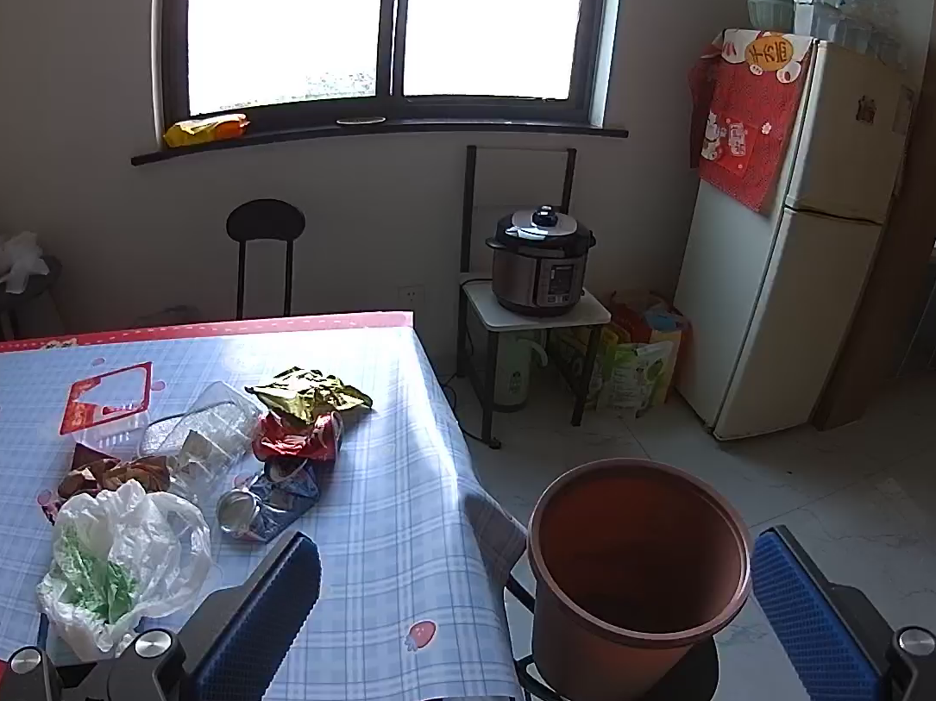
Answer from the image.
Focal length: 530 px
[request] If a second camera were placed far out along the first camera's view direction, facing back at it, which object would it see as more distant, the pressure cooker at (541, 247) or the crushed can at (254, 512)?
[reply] the crushed can
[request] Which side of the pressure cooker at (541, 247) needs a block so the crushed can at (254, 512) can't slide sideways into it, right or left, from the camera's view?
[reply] left
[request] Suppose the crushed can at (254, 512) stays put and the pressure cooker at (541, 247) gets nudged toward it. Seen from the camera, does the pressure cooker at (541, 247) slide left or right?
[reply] left
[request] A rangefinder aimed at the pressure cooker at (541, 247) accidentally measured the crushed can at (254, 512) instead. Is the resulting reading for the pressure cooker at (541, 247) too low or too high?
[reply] too low
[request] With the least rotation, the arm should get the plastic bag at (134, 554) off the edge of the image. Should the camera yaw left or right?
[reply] right
